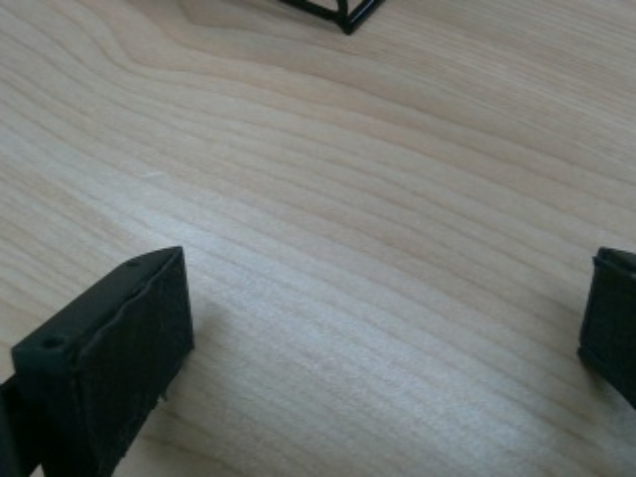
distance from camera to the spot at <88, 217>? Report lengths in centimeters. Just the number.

11.7

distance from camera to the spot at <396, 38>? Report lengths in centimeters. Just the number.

14.2

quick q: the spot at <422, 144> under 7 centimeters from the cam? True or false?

False

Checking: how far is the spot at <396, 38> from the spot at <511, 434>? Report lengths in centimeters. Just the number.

12.1

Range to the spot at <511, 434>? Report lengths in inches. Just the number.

3.3

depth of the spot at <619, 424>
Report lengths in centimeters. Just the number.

8.2

